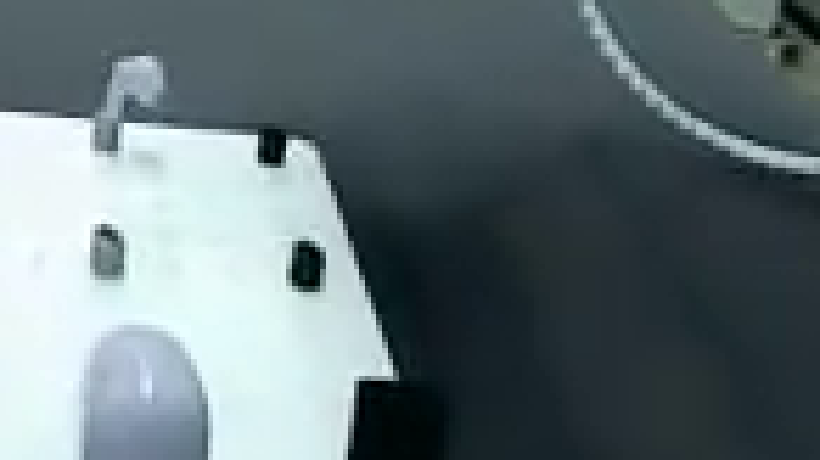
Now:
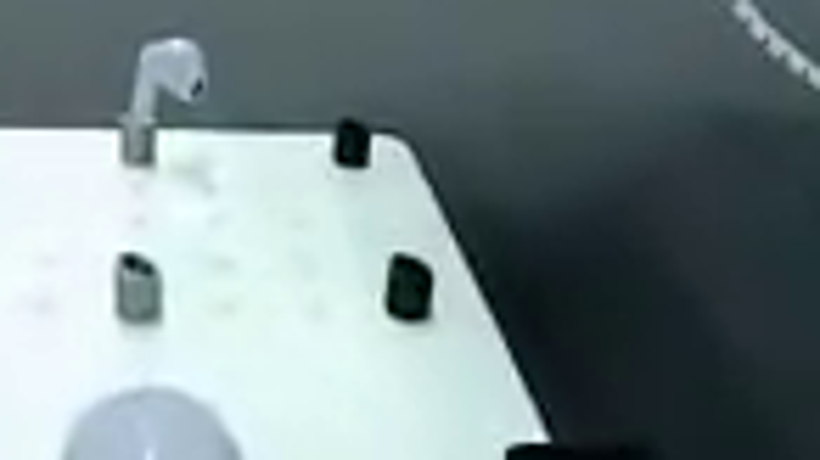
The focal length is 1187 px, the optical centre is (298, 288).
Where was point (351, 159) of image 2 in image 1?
[270, 159]
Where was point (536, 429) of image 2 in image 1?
[386, 369]
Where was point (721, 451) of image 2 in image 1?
[528, 402]
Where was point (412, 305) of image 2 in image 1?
[308, 278]
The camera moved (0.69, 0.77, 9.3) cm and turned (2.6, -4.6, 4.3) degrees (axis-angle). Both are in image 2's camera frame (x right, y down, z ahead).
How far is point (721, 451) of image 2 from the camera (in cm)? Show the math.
Same point in image 1: (528, 402)
Lens distortion: too large to triangulate
Depth: about 23.6 cm
